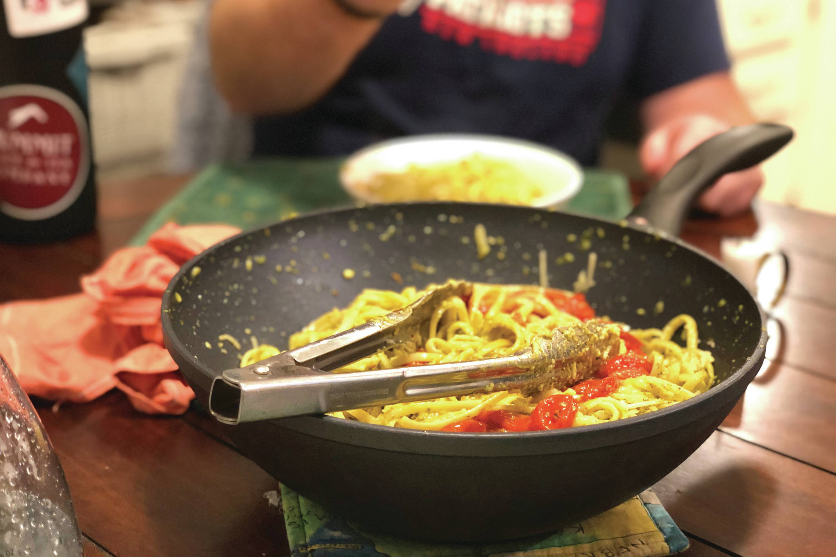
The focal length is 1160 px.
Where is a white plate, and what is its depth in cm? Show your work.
Pixel: (460, 149)
Edge pixels: (346, 160), (580, 169)
Apparent size = sqrt((580 - 346)^2 + (169 - 160)^2) = 234 px
Real size ≈ 20.2 cm
Depth = focal length * real size / apparent size = 1160 * 20.2 / 234 = 100.1 cm
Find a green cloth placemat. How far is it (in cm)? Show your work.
Pixel: (318, 191)
Edge pixels: (134, 237), (627, 191)
Apparent size = sqrt((627 - 134)^2 + (237 - 191)^2) = 495 px
Real size ≈ 42.7 cm
Depth = focal length * real size / apparent size = 1160 * 42.7 / 495 = 100.1 cm
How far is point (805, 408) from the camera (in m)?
0.650
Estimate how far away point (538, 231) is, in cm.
70.1
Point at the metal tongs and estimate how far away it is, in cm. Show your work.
Pixel: (399, 384)
Edge pixels: (209, 394), (617, 344)
Apparent size = sqrt((617 - 209)^2 + (394 - 344)^2) = 411 px
Real size ≈ 17.4 cm
Depth = focal length * real size / apparent size = 1160 * 17.4 / 411 = 49.1 cm
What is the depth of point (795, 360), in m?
0.704
